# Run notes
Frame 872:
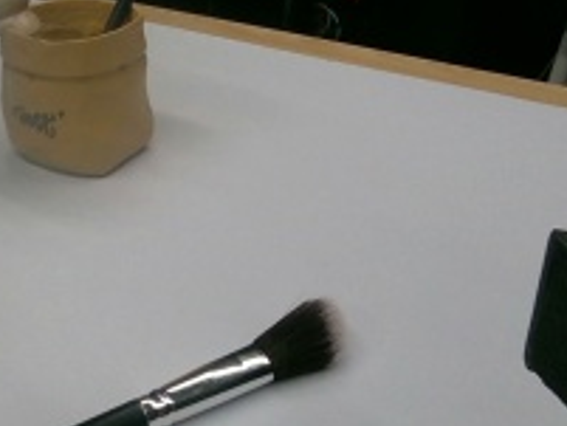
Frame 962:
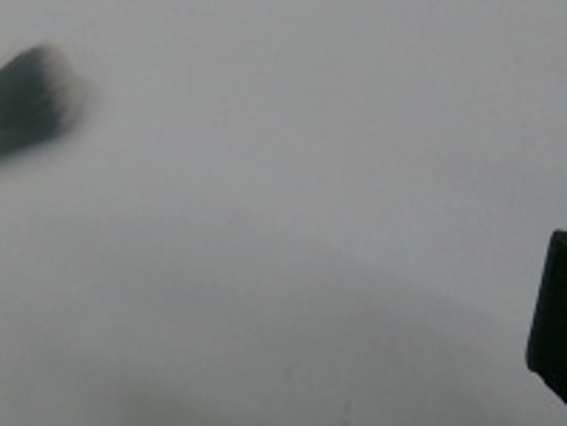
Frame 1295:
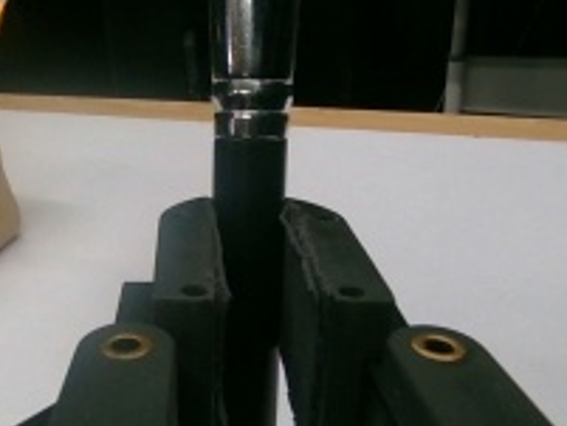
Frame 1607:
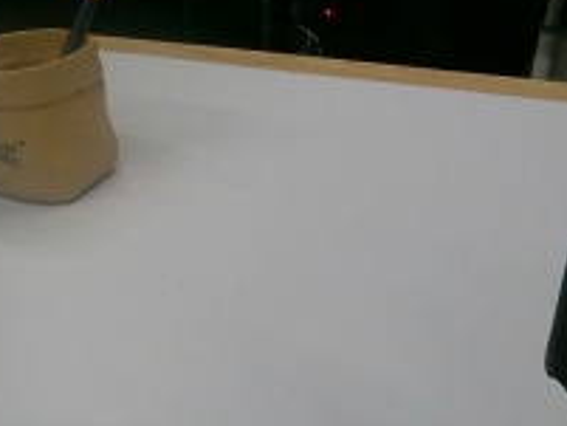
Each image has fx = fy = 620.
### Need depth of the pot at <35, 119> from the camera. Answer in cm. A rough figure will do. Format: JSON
{"answer_cm": 29}

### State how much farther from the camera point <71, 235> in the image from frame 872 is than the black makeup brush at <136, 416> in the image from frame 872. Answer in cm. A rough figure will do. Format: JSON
{"answer_cm": 9}

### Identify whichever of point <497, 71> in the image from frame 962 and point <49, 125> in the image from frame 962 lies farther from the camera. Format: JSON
{"answer": "point <497, 71> in the image from frame 962"}

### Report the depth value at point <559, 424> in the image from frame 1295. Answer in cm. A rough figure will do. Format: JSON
{"answer_cm": 21}

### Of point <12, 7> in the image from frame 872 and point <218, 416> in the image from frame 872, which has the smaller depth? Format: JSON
{"answer": "point <218, 416> in the image from frame 872"}

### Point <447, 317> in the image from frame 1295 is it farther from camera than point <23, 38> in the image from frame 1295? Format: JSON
{"answer": false}

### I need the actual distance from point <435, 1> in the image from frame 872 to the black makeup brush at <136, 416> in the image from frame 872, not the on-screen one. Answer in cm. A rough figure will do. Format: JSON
{"answer_cm": 172}

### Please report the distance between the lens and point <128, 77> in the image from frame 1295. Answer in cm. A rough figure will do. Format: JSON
{"answer_cm": 155}

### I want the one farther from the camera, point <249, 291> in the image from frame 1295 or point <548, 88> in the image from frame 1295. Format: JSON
{"answer": "point <548, 88> in the image from frame 1295"}

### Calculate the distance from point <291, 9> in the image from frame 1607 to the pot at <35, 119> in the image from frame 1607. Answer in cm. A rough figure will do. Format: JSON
{"answer_cm": 183}

